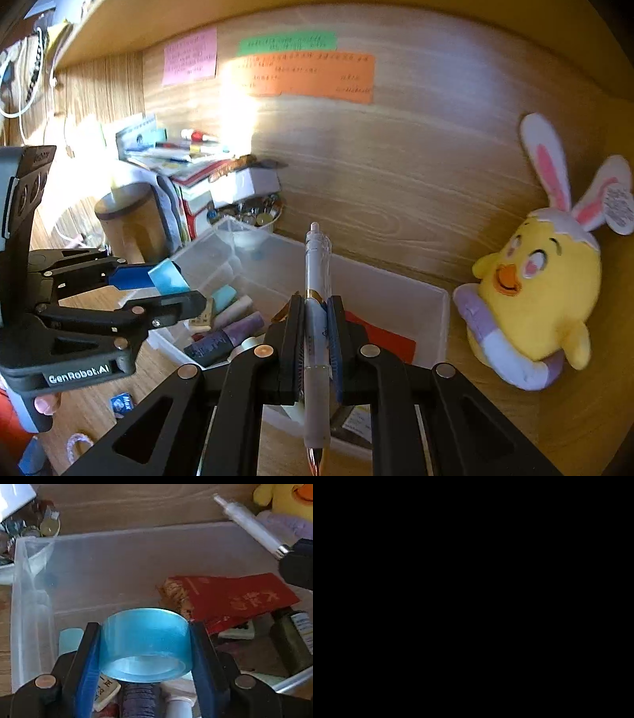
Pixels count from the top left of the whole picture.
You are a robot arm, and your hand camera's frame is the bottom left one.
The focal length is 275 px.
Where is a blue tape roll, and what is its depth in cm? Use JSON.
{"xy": [145, 645], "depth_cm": 9.3}
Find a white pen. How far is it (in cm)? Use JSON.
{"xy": [249, 527], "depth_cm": 15.6}
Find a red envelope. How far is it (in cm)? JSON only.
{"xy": [236, 601], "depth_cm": 23.2}
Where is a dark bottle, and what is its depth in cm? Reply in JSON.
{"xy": [298, 636], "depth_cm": 19.6}
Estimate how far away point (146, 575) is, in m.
0.25
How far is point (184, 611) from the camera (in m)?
0.21
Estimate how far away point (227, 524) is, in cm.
24.9
